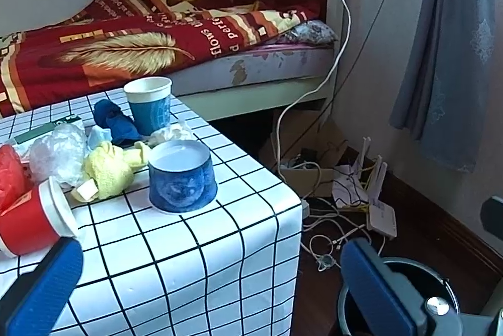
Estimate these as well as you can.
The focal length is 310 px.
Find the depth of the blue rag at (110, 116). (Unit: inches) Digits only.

18.6

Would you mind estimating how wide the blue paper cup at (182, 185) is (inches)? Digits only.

2.7

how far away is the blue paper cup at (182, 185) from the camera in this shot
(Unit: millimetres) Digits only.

313

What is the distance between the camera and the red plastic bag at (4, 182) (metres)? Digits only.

0.263

